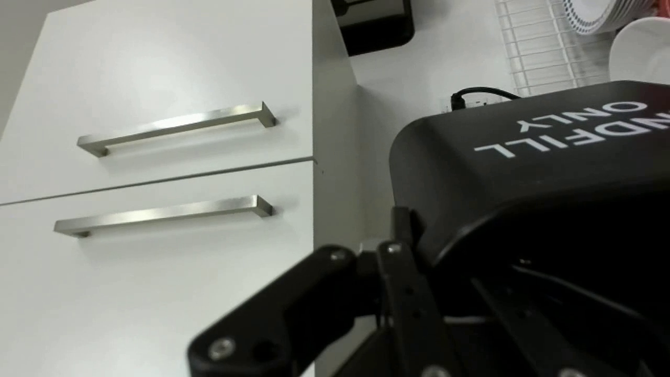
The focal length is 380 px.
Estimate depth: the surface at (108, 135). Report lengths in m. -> 0.466 metres.
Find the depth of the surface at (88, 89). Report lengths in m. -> 0.561 metres.
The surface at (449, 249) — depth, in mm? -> 116 millimetres.
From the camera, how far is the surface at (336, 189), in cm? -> 50.4 centimetres.
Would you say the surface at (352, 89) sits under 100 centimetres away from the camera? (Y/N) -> Y.
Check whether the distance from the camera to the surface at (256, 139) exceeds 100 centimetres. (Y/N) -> N.
